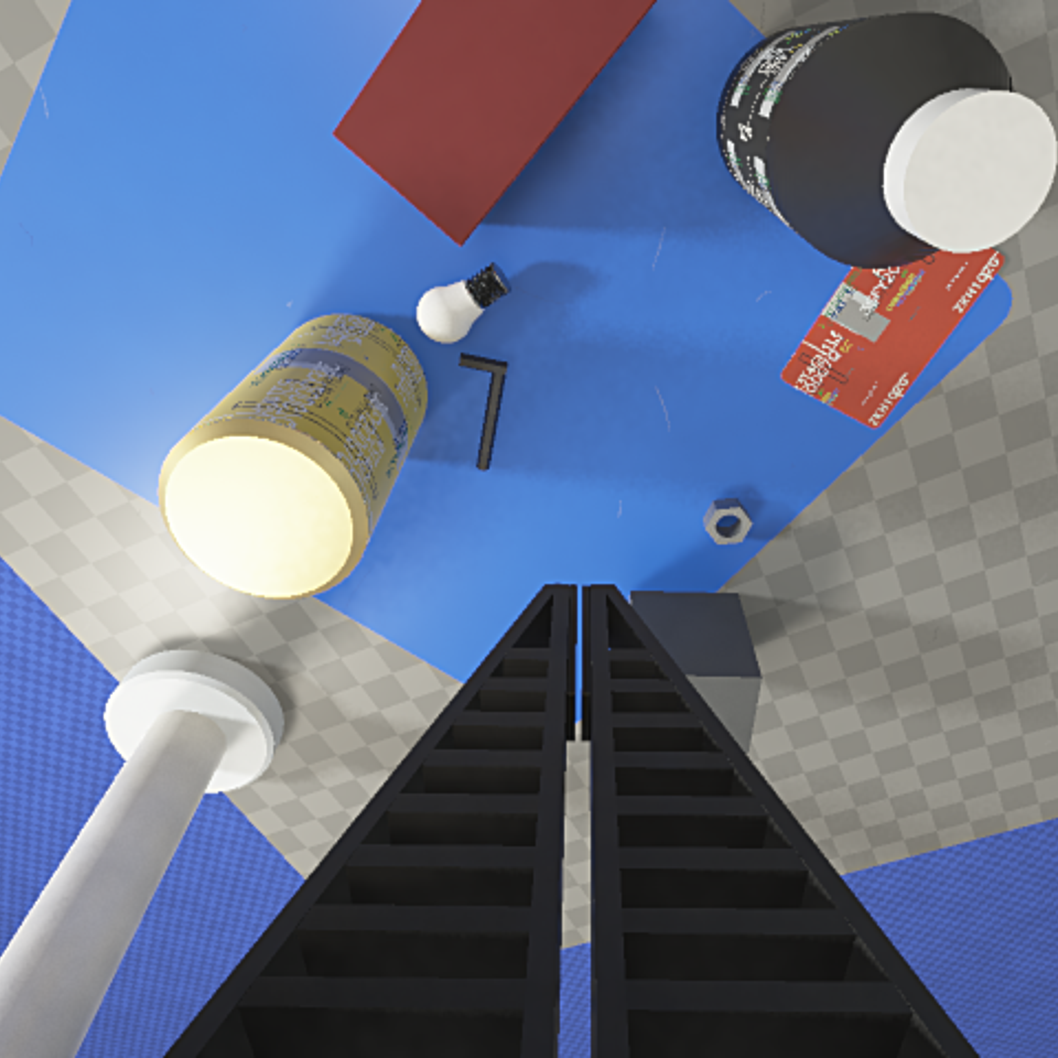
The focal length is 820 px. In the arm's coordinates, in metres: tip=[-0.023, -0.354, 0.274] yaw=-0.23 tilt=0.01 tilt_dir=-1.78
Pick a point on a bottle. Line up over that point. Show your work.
Bottle: at (878, 144)
Where the gripper would land: (583, 252)
Error right in the image ≈ 0.066 m
Error up in the image ≈ 0.053 m
Image right, in the arm's axes = (cos(yaw), sin(yaw)) = (cos(-0.23), sin(-0.23)) = (0.974, -0.228)
Image up, in the arm's axes = (-sin(yaw), cos(yaw)) = (0.228, 0.974)
Move = error right * image right + error up * image up = 0.066 * (0.974, -0.228) + 0.053 * (0.228, 0.974) = (0.076, 0.037) m
Target = tip + move = (-0.023, -0.354) + (0.076, 0.037) = (0.053, -0.317) m
Length of the move = sqrt(0.076^2 + 0.037^2) = 0.085 m
Lined up to begin with (within 0.02 m)? 0.085 >= 0.02, so no
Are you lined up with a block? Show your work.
Block: at (479, 95)
Where the gripper would land: (583, 252)
Error right in the image ≈ -0.033 m
Error up in the image ≈ 0.058 m
Image right, in the arm's axes = (cos(yaw), sin(yaw)) = (cos(-0.23), sin(-0.23)) = (0.974, -0.228)
Image up, in the arm's axes = (-sin(yaw), cos(yaw)) = (0.228, 0.974)
Move = error right * image right + error up * image up = -0.033 * (0.974, -0.228) + 0.058 * (0.228, 0.974) = (-0.019, 0.064) m
Target = tip + move = (-0.023, -0.354) + (-0.019, 0.064) = (-0.042, -0.290) m
Length of the move = sqrt((-0.019)^2 + 0.064^2) = 0.067 m
Lined up (within 0.02 m)? 0.067 >= 0.02, so no
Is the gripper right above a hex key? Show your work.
Hex key: at (492, 402)
Where the gripper would land: (583, 252)
Error right in the image ≈ -0.039 m
Error up in the image ≈ -0.063 m
Image right, in the arm's axes = (cos(yaw), sin(yaw)) = (cos(-0.23), sin(-0.23)) = (0.974, -0.228)
Image up, in the arm's axes = (-sin(yaw), cos(yaw)) = (0.228, 0.974)
Move = error right * image right + error up * image up = -0.039 * (0.974, -0.228) + (-0.063) * (0.228, 0.974) = (-0.052, -0.052) m
Target = tip + move = (-0.023, -0.354) + (-0.052, -0.052) = (-0.075, -0.406) m
Length of the move = sqrt((-0.052)^2 + (-0.052)^2) = 0.074 m
Lined up (within 0.02 m)? 0.074 >= 0.02, so no
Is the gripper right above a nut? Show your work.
Nut: at (726, 510)
Where the gripper would land: (583, 252)
Error right in the image ≈ 0.069 m
Error up in the image ≈ -0.114 m
Image right, in the arm's axes = (cos(yaw), sin(yaw)) = (cos(-0.23), sin(-0.23)) = (0.974, -0.228)
Image up, in the arm's axes = (-sin(yaw), cos(yaw)) = (0.228, 0.974)
Move = error right * image right + error up * image up = 0.069 * (0.974, -0.228) + (-0.114) * (0.228, 0.974) = (0.041, -0.127) m
Target = tip + move = (-0.023, -0.354) + (0.041, -0.127) = (0.018, -0.481) m
Length of the move = sqrt(0.041^2 + (-0.127)^2) = 0.133 m
Lined up (within 0.02 m)? 0.133 >= 0.02, so no
